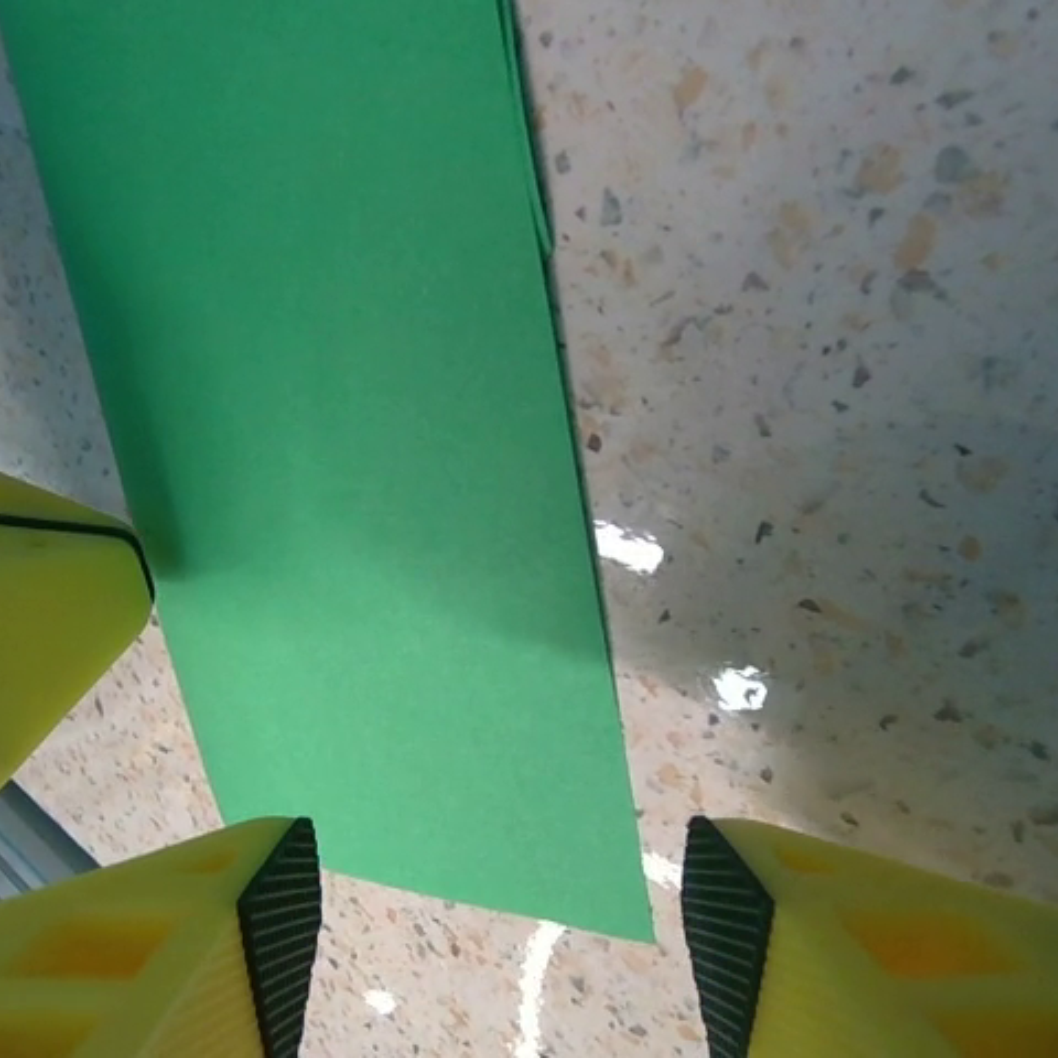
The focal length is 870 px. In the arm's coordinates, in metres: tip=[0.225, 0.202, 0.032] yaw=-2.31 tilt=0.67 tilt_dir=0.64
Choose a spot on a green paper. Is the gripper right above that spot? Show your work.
Green paper: at (292, 188)
Going straight down, the gripper lands at: (623, 750)
Gap right in the picture: about -0.056 m
Gap up in the picture: about 0.071 m
Picture right, in the arm's axes = (cos(yaw), sin(yaw)) = (cos(-2.31), sin(-2.31)) = (-0.674, -0.739)
Picture up, in the arm's axes = (-sin(yaw), cos(yaw)) = (0.739, -0.674)
Move = gap right * picture right + gap up * picture up = -0.056 * (-0.674, -0.739) + 0.071 * (0.739, -0.674) = (0.090, -0.006) m
New position = tip + move = (0.225, 0.202) + (0.090, -0.006) = (0.315, 0.196) m
Length of the move = sqrt(0.090^2 + (-0.006)^2) = 0.090 m
Lined up (within 0.02 m)? 0.090 >= 0.02, so no
